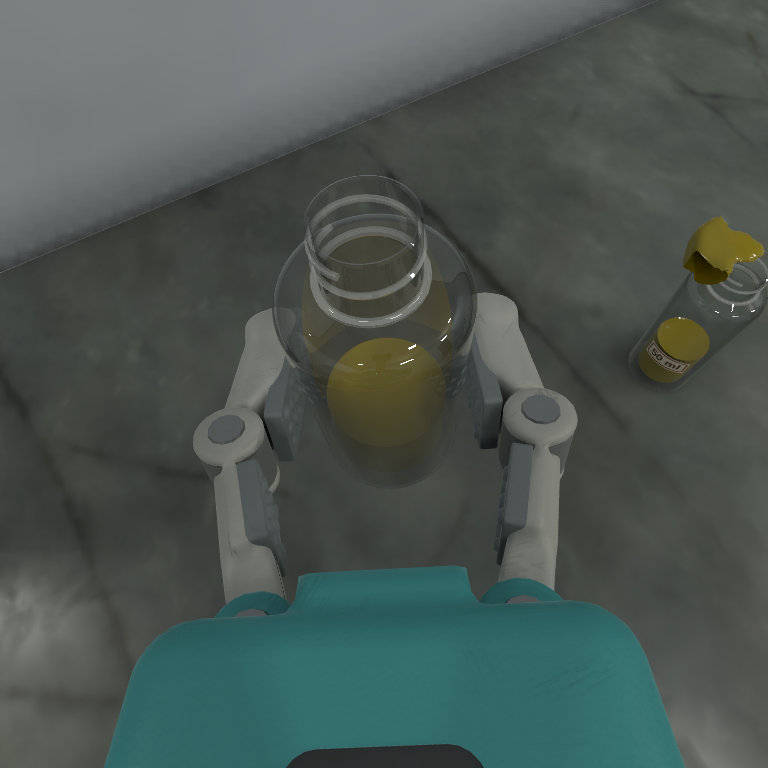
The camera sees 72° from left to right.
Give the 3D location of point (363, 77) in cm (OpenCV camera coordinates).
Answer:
(-1.4, -20.7, 35.6)

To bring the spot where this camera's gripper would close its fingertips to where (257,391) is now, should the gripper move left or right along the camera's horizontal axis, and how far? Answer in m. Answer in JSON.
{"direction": "left", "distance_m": 0.024}

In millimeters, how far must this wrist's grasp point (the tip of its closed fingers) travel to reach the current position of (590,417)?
180

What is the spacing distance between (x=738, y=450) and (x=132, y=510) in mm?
296

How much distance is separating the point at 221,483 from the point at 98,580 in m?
0.202

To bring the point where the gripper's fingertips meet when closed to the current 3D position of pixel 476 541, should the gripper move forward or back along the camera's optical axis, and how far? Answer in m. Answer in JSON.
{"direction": "forward", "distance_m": 0.123}

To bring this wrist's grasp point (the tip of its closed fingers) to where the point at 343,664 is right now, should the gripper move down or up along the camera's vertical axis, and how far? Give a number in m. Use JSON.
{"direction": "down", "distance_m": 0.036}

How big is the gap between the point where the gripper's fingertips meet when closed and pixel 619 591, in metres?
0.180

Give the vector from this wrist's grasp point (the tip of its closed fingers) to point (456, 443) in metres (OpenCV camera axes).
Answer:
(0.037, 0.037, 0.143)

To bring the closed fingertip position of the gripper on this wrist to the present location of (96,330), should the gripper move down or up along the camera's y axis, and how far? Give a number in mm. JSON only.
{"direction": "up", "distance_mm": 24}

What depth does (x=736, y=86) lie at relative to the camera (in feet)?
1.170

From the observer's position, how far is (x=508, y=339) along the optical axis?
109 mm

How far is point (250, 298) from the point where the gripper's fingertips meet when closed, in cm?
20.8

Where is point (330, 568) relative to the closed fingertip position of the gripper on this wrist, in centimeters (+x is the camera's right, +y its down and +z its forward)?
(-2.4, 9.2, 12.2)

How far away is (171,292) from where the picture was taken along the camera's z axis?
12.36 inches

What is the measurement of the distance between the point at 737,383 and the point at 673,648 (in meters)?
0.134

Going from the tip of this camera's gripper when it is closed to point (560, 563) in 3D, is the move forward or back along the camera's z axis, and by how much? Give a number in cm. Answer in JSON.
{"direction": "forward", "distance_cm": 11.6}

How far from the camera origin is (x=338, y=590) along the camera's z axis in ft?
0.211

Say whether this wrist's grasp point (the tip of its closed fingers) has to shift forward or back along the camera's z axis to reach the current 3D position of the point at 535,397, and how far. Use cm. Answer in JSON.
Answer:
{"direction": "back", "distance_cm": 2.5}

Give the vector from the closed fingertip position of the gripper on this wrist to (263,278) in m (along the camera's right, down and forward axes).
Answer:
(-0.072, -0.056, 0.194)
